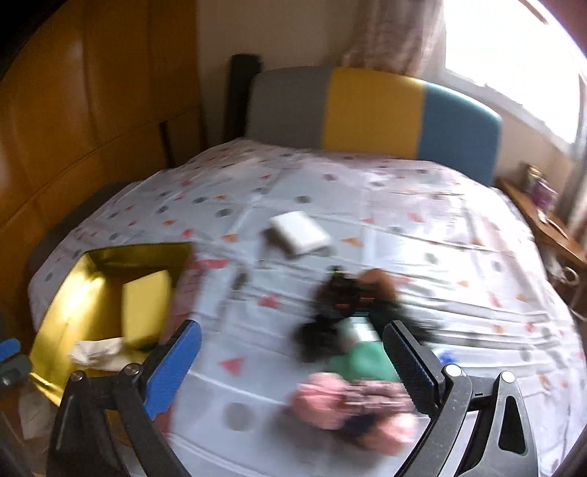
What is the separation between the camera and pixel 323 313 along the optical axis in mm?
247

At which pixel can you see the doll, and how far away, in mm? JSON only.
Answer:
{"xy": [352, 330], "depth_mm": 235}

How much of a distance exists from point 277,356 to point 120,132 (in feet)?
3.83

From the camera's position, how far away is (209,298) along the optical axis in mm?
300

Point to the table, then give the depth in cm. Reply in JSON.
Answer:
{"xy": [458, 257], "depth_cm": 35.9}

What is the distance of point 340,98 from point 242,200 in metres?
0.63

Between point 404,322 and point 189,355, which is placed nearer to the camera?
point 189,355

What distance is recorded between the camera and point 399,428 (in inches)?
5.67

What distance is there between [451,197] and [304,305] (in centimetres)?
48.6

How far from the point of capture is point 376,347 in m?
0.22

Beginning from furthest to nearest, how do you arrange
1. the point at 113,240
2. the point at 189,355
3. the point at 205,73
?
the point at 205,73, the point at 113,240, the point at 189,355

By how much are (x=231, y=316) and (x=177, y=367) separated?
199 mm

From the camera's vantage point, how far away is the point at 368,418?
157 mm

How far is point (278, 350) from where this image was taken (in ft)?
0.81

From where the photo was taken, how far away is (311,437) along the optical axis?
17.4cm

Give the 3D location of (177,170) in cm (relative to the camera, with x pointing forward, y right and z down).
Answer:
(70.9, -41.9, -31.5)

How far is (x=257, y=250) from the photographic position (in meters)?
0.37

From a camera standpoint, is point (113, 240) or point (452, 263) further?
point (113, 240)

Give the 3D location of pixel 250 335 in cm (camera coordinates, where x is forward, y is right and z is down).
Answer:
(26.1, -5.0, 9.6)
